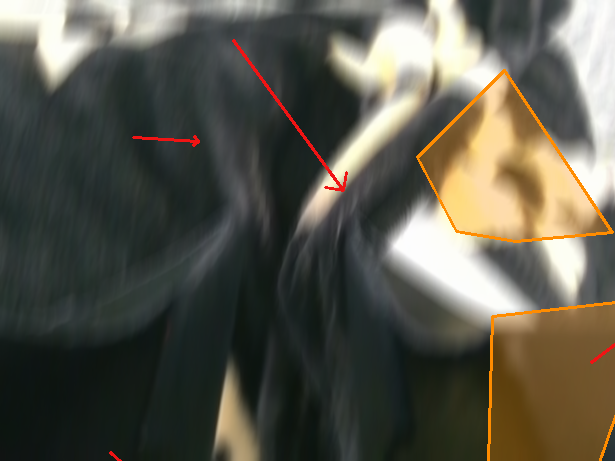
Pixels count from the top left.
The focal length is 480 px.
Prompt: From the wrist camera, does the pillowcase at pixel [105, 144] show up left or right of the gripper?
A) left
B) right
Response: A

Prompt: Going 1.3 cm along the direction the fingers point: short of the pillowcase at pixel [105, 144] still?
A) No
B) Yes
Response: B

